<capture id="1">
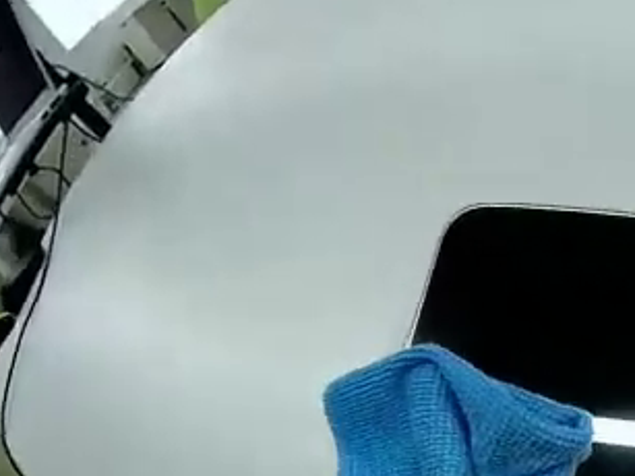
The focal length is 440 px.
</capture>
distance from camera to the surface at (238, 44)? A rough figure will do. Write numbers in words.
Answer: Forty-nine centimetres.
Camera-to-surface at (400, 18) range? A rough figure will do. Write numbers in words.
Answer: Thirty-three centimetres.
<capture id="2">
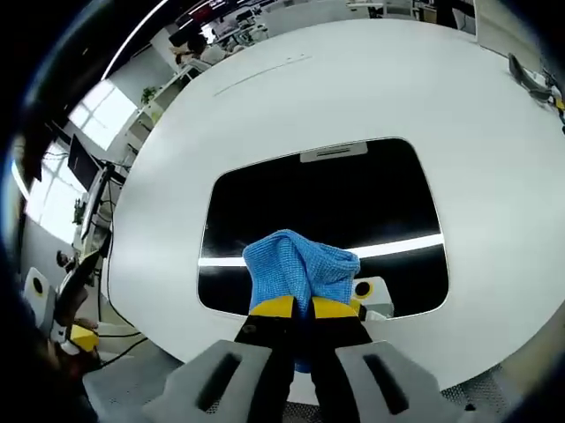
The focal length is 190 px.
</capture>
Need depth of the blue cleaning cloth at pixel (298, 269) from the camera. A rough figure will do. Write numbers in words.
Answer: Eleven centimetres.
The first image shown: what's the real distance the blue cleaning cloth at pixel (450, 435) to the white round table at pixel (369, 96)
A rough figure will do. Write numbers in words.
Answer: Twenty-three centimetres.
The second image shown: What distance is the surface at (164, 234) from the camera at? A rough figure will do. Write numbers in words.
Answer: Twenty-three centimetres.
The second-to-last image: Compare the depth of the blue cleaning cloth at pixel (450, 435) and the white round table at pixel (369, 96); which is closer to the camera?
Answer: The blue cleaning cloth.
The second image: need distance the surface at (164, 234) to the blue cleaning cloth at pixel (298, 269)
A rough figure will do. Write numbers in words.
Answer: Twenty-three centimetres.
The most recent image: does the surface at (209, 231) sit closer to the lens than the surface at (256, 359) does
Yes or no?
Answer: No.
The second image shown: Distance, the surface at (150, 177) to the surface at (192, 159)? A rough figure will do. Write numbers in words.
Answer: Seventeen centimetres.
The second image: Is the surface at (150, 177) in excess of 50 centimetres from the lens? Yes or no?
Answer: No.
